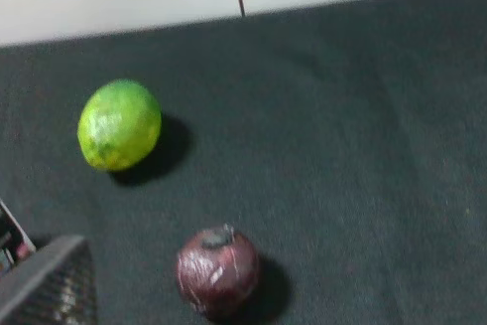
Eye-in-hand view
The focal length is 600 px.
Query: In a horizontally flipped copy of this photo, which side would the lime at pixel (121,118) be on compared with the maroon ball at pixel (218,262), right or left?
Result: right
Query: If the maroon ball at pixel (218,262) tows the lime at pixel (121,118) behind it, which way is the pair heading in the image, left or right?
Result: right
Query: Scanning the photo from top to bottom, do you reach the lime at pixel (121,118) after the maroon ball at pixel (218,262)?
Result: no
